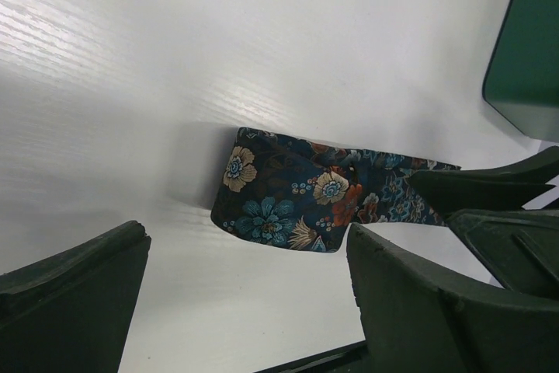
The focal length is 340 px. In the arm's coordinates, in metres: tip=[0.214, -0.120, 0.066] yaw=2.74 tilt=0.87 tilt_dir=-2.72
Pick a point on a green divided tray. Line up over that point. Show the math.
Green divided tray: at (531, 89)
Going straight down, the gripper lands at: (184, 195)
Offset right in the picture ~ 0.406 m
Offset up in the picture ~ 0.057 m
Picture right, in the arm's axes = (cos(yaw), sin(yaw)) = (cos(2.74), sin(2.74)) = (-0.920, 0.391)
Picture up, in the arm's axes = (-sin(yaw), cos(yaw)) = (-0.391, -0.920)
Move = offset right * picture right + offset up * picture up = 0.406 * (-0.920, 0.391) + 0.057 * (-0.391, -0.920) = (-0.396, 0.106) m
Target = tip + move = (0.214, -0.120) + (-0.396, 0.106) = (-0.182, -0.014) m
Length of the move = sqrt((-0.396)**2 + 0.106**2) = 0.410 m
Already lined up (within 0.02 m)? 0.410 >= 0.02, so no
